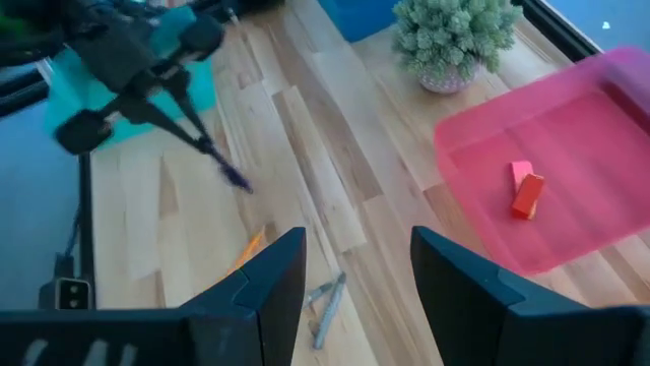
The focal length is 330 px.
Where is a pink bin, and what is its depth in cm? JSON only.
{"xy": [569, 173], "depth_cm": 39.2}
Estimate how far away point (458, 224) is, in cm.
39.1
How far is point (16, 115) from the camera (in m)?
0.608
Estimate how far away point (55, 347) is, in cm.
3.6
